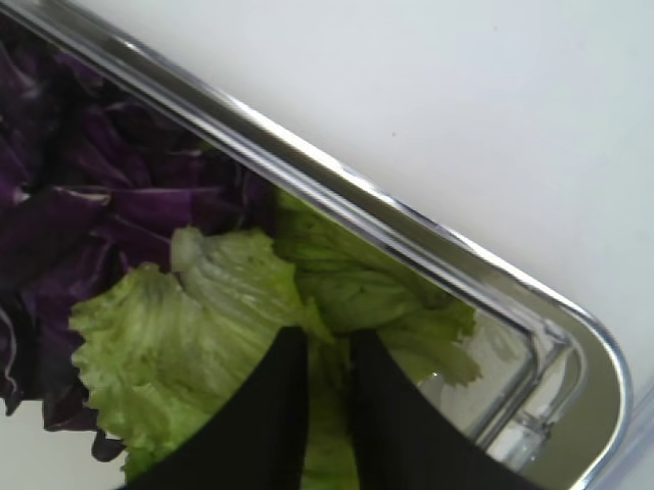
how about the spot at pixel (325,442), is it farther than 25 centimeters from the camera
No
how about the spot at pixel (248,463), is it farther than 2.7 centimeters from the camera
Yes
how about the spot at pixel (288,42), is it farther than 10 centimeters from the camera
Yes
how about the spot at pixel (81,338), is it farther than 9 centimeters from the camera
Yes
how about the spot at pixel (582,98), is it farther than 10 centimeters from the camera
Yes
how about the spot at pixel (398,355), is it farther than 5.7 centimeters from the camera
Yes
